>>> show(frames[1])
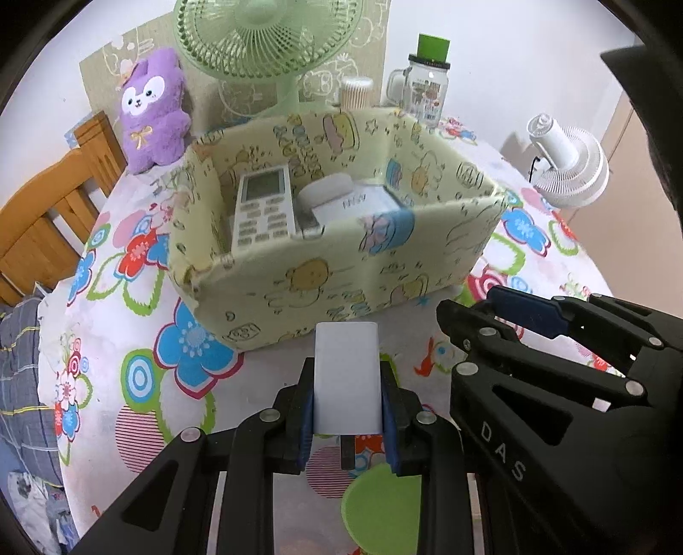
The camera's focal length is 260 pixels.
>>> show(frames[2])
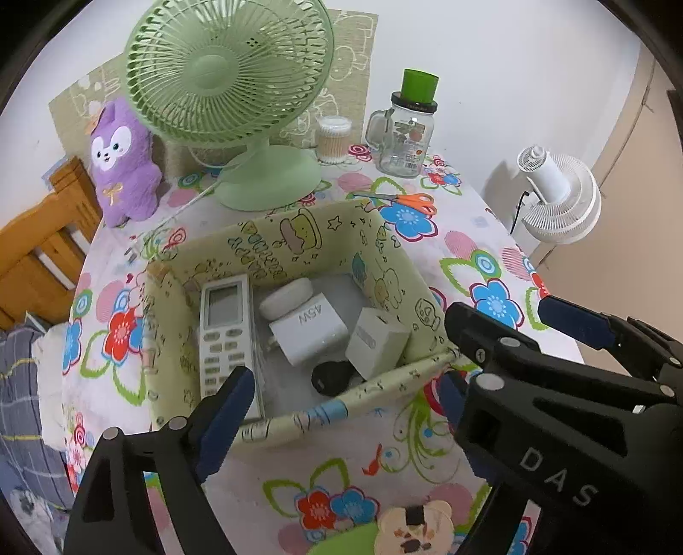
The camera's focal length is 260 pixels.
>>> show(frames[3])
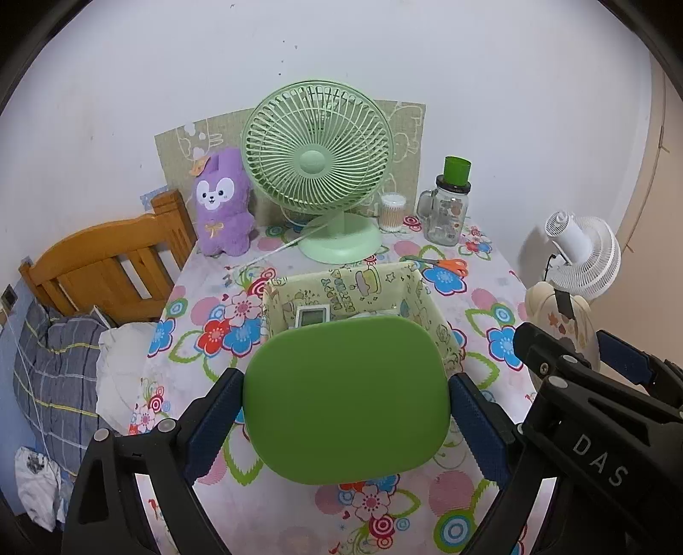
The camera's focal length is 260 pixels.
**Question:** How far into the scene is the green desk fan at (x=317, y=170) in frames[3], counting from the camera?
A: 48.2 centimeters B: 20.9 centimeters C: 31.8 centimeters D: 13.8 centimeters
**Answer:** C

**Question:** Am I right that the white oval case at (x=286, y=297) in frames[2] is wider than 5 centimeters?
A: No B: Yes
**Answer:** A

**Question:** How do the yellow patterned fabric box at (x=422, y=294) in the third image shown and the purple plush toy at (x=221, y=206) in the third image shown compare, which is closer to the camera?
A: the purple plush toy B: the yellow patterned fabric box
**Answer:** B

